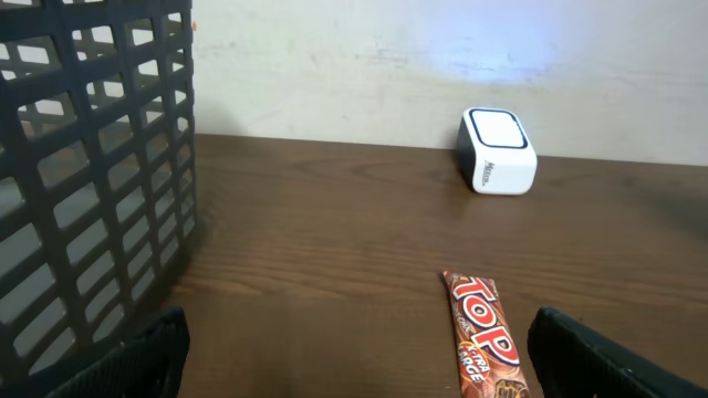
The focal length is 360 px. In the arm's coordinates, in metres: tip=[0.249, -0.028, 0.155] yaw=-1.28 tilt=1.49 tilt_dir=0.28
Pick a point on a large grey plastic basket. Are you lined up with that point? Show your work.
Large grey plastic basket: at (100, 205)
Where the gripper would land, going straight down: below the picture
Gap right in the picture: about -0.133 m
Gap up in the picture: about 0.096 m
Picture right, in the arm's axes = (cos(yaw), sin(yaw)) = (cos(-1.28), sin(-1.28)) = (0.287, -0.958)
Picture up, in the arm's axes = (-sin(yaw), cos(yaw)) = (0.958, 0.287)
Move = gap right * picture right + gap up * picture up = -0.133 * (0.287, -0.958) + 0.096 * (0.958, 0.287) = (0.054, 0.155) m
Goal = tip + move = (0.249, -0.028) + (0.054, 0.155) = (0.303, 0.127) m
Distance to move = sqrt(0.054^2 + 0.155^2) = 0.164 m
Lined up (within 0.02 m)? 0.164 >= 0.02, so no
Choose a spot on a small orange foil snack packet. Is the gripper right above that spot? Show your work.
Small orange foil snack packet: at (492, 379)
Where the gripper would land, going straight down: below the picture
Gap right in the picture: about 0.110 m
Gap up in the picture: about 0.085 m
Picture right, in the arm's axes = (cos(yaw), sin(yaw)) = (cos(-1.28), sin(-1.28)) = (0.287, -0.958)
Picture up, in the arm's axes = (-sin(yaw), cos(yaw)) = (0.958, 0.287)
Move = gap right * picture right + gap up * picture up = 0.110 * (0.287, -0.958) + 0.085 * (0.958, 0.287) = (0.113, -0.081) m
Goal = tip + move = (0.249, -0.028) + (0.113, -0.081) = (0.362, -0.109) m
Distance to move = sqrt(0.113^2 + (-0.081)^2) = 0.139 m
Lined up (within 0.02 m)? 0.139 >= 0.02, so no
